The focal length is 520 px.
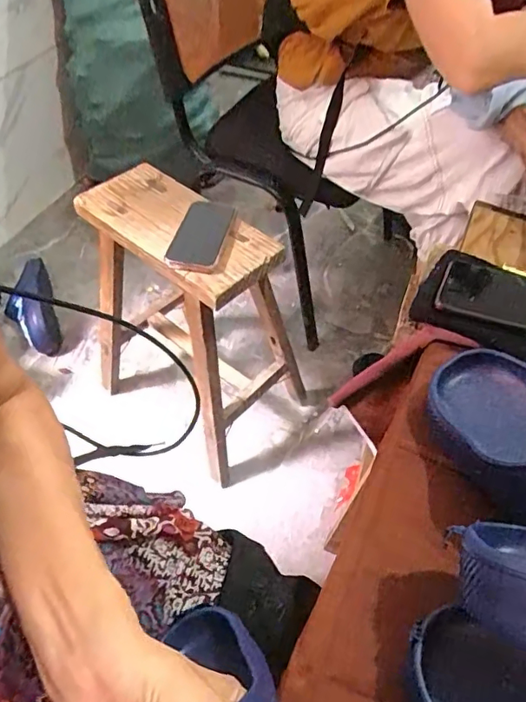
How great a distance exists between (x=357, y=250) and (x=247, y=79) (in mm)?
1433

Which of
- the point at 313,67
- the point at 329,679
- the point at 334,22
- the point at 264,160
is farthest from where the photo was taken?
the point at 264,160

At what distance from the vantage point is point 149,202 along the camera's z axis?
3.127 ft

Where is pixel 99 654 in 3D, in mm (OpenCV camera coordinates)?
(-79, 147, 249)

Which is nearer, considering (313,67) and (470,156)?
(470,156)

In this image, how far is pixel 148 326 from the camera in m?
1.232

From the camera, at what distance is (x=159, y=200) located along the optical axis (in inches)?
37.63

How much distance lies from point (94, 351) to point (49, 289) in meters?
0.240

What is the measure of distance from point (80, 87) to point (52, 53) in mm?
111

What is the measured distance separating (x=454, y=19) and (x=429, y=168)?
0.234m

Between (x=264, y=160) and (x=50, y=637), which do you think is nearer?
(x=50, y=637)

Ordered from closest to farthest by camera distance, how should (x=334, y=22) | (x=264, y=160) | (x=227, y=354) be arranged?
(x=334, y=22)
(x=264, y=160)
(x=227, y=354)

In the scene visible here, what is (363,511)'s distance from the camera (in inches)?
16.72

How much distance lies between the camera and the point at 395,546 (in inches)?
15.78

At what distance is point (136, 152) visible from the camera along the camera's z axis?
1.748 m

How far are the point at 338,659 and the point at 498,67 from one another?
80.6cm

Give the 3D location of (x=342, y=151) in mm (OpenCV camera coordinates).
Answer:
(152, -380, 1010)

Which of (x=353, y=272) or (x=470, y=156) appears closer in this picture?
(x=470, y=156)

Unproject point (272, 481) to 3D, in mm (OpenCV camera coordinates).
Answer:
(20, 289, 1144)

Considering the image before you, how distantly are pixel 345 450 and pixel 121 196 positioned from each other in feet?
2.356

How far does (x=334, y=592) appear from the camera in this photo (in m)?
0.383

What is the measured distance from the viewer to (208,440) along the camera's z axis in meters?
1.029

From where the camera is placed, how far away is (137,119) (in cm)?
165.3
